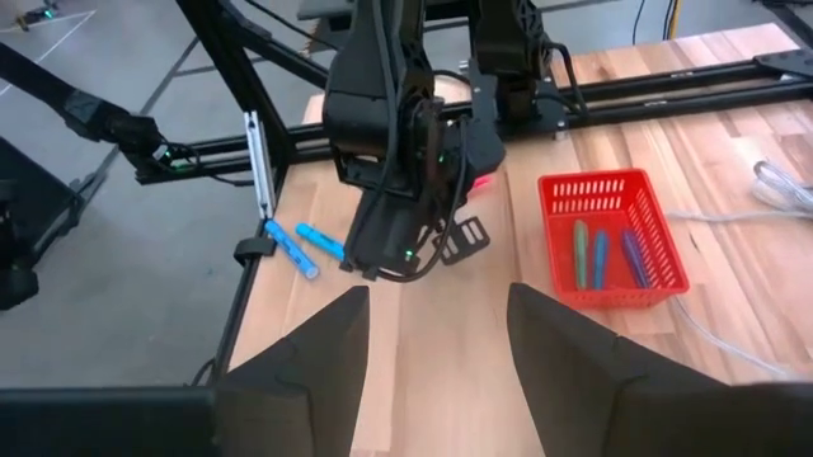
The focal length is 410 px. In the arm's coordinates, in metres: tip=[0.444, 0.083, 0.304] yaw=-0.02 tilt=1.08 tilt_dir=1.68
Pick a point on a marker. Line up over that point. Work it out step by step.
Marker: pixel (300, 259)
Going straight down, the gripper lands: below the picture
Offset right in the picture ≈ -0.211 m
Offset up in the picture ≈ 0.255 m
Picture right, in the arm's axes = (cos(yaw), sin(yaw)) = (cos(-0.02), sin(-0.02)) = (1.000, -0.020)
Picture up, in the arm's axes = (-sin(yaw), cos(yaw)) = (0.020, 1.000)
Move = offset right × picture right + offset up × picture up = -0.211 × (1.000, -0.020) + 0.255 × (0.020, 1.000) = (-0.206, 0.259) m
New position = tip + move = (0.444, 0.083) + (-0.206, 0.259) = (0.238, 0.342) m
Length of the move = √((-0.206)² + 0.259²) = 0.331 m
Already lined up (within 0.02 m)? 0.331 ≥ 0.02, so no
